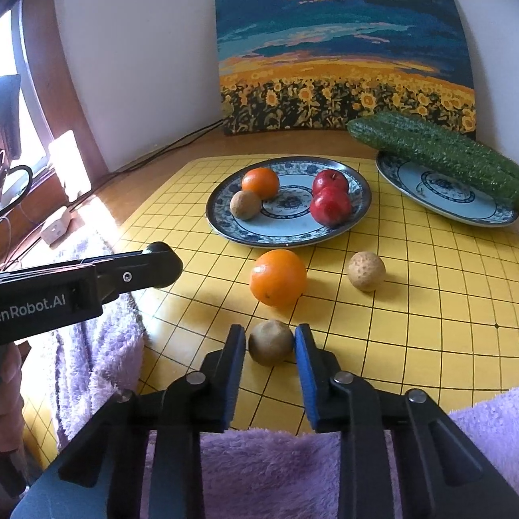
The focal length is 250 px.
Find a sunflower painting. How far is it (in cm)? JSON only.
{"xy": [347, 68], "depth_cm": 30.6}
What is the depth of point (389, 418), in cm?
6.2
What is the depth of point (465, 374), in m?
0.097
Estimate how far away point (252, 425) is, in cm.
10.6
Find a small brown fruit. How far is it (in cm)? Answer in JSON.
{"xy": [271, 342], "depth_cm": 11.6}
